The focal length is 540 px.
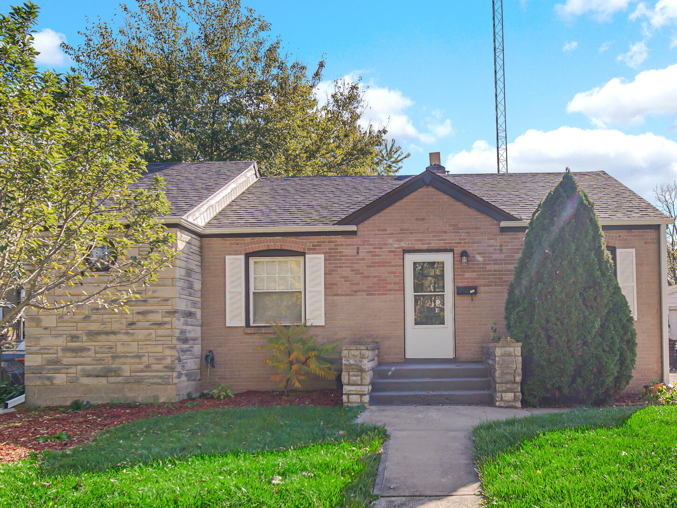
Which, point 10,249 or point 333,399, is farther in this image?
point 333,399

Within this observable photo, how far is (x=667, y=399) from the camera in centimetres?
860

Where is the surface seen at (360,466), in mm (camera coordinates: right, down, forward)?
(209, 2027, 5128)

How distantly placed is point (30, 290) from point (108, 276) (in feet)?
9.29

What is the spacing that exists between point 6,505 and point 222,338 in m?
5.82

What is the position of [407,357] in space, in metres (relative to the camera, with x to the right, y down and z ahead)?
(1.28, 1.92, 9.91)

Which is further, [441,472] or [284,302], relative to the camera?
[284,302]

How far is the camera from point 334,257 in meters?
10.2

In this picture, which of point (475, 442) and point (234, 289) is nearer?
point (475, 442)

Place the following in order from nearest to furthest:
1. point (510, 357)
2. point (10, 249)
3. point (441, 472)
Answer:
point (441, 472) → point (10, 249) → point (510, 357)

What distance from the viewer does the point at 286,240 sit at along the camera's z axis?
10264 millimetres

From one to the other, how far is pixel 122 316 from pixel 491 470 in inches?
259

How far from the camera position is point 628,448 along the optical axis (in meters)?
5.11

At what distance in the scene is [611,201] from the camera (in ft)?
35.9

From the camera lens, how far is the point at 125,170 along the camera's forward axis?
688cm

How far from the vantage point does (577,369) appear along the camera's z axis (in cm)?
813

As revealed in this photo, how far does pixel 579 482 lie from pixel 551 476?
0.24 metres

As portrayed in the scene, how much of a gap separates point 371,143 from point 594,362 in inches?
737

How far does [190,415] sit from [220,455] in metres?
2.50

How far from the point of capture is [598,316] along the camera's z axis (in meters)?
8.10

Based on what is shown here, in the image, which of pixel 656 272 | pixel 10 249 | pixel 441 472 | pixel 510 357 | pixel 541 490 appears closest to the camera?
pixel 541 490

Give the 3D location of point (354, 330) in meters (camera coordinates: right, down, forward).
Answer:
(0.30, 1.43, 10.02)

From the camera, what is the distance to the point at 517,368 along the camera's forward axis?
816 cm
